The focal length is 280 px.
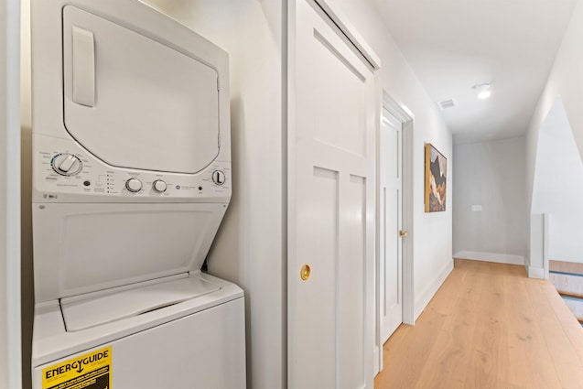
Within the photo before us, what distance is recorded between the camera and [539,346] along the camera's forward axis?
221cm

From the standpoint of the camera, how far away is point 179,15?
1323 mm

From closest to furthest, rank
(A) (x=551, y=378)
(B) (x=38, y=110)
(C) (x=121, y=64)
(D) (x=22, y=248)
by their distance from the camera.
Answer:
(B) (x=38, y=110), (C) (x=121, y=64), (D) (x=22, y=248), (A) (x=551, y=378)

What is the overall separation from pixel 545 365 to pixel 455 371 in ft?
2.23

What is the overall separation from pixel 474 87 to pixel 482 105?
705mm

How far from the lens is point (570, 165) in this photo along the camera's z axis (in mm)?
3593

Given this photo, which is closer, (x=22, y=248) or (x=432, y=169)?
(x=22, y=248)

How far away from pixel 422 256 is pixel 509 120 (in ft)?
9.25

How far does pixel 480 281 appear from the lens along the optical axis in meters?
3.97

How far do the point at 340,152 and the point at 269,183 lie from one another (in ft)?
1.28

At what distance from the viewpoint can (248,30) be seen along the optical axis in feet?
3.42

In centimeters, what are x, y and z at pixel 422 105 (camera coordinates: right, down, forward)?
(139, -94, 295)

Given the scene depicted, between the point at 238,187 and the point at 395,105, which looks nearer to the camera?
the point at 238,187

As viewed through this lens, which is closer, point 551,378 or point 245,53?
point 245,53

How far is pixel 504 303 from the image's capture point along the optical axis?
3.12 meters

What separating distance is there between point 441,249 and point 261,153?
379 centimetres

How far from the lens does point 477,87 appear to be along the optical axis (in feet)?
9.65

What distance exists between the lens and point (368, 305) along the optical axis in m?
1.45

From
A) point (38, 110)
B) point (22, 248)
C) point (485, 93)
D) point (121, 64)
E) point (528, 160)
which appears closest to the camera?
point (38, 110)

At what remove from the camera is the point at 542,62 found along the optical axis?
2457 millimetres

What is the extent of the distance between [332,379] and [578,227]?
17.3 ft

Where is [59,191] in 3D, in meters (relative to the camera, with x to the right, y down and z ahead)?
(-0.55, -0.01, 0.65)

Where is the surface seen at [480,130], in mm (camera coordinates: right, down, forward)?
(3168, -1070, 4634)
